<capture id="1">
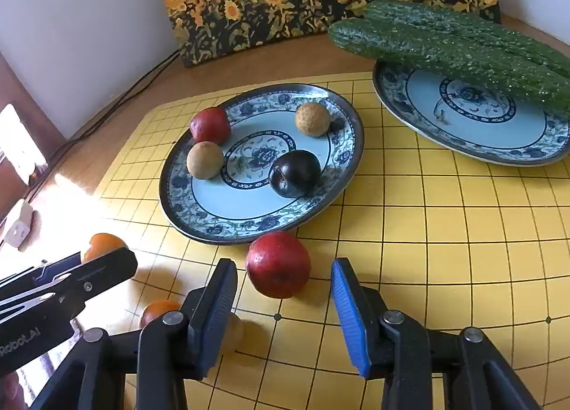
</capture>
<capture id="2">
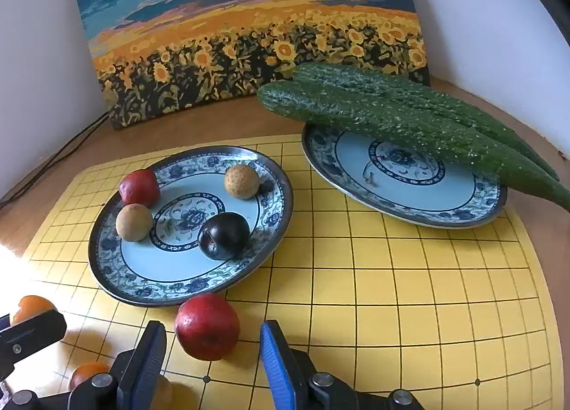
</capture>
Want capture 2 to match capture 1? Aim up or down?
Down
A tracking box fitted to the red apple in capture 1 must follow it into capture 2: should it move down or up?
Down
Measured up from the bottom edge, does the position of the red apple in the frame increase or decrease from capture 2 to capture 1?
Increase
